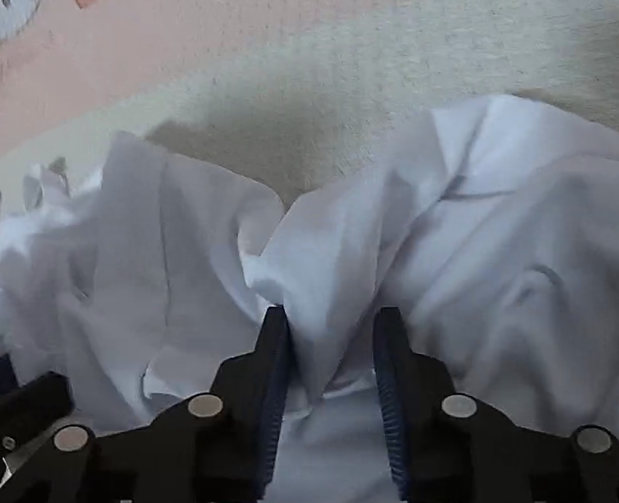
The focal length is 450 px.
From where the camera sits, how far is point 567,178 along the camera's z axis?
0.100 m

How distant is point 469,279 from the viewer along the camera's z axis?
114mm

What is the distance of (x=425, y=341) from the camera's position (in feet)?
0.386

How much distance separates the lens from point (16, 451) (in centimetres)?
12.2

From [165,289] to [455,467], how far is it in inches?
4.77

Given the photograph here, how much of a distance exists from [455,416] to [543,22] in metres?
0.139

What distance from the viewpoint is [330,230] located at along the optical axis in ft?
0.405

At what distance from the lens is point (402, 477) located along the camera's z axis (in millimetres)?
75

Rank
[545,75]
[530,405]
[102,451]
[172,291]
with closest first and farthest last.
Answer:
[102,451]
[530,405]
[545,75]
[172,291]

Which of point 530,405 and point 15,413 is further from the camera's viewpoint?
point 15,413

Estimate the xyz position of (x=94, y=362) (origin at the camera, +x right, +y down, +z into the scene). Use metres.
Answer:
(-0.083, 0.045, 0.154)

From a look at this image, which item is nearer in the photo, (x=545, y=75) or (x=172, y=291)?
(x=545, y=75)

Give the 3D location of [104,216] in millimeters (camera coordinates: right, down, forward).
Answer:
(-89, -13, 179)

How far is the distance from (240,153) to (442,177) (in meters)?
0.099

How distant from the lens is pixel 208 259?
153 mm

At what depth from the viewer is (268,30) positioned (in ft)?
0.672

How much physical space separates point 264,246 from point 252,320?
0.079 ft

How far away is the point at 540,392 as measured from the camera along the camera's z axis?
0.100m

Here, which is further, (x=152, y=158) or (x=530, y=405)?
(x=152, y=158)

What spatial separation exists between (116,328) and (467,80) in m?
0.158

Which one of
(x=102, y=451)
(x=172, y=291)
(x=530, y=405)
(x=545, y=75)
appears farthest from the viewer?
(x=172, y=291)

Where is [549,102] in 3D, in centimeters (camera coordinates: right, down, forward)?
(7.9, -4.7, 12.5)

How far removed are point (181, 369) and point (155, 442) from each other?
2.70 inches
